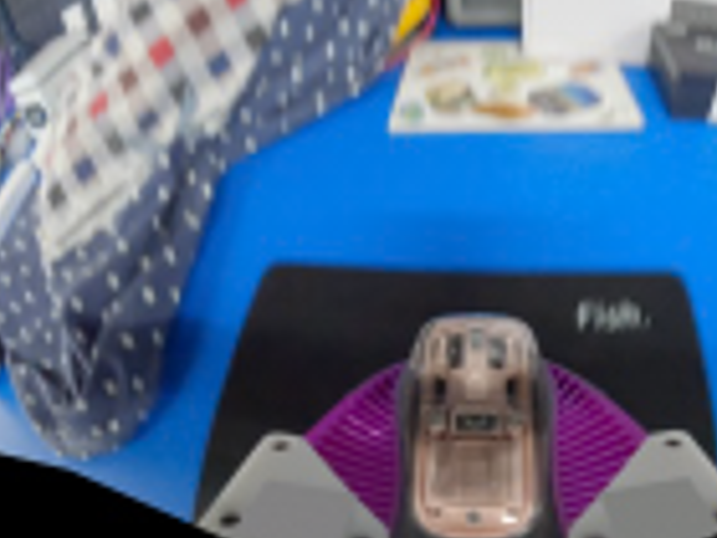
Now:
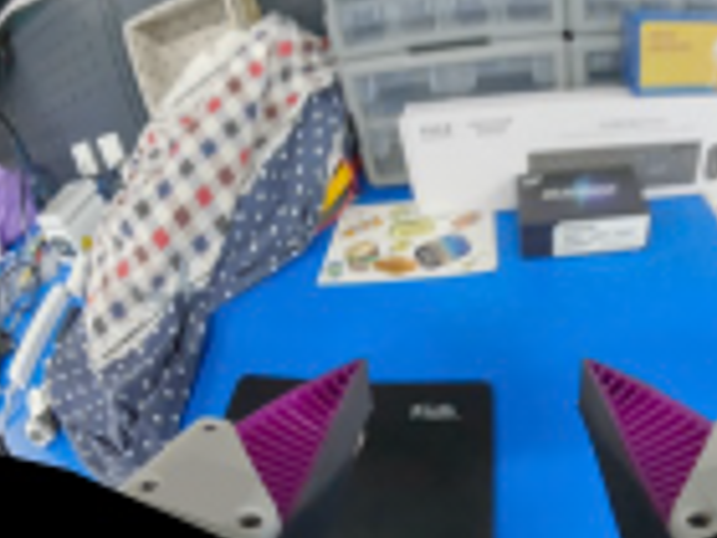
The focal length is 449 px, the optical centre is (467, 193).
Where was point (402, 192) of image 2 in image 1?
[494, 32]
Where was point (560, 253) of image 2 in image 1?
[716, 118]
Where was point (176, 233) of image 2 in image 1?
[186, 45]
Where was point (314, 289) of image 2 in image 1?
[385, 135]
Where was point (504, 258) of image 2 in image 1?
[648, 114]
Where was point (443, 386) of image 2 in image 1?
[613, 278]
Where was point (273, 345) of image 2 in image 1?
[323, 215]
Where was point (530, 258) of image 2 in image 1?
[679, 119]
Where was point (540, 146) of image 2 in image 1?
out of view
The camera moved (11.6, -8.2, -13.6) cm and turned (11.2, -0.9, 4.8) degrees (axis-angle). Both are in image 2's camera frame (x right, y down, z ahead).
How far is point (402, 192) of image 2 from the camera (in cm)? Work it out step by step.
In image 1: (494, 32)
Lens distortion: too large to triangulate
Depth by eye ≈ 63.9 cm
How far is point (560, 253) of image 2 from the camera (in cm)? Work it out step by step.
In image 1: (716, 118)
Lens distortion: too large to triangulate
Depth by eye ≈ 48.8 cm
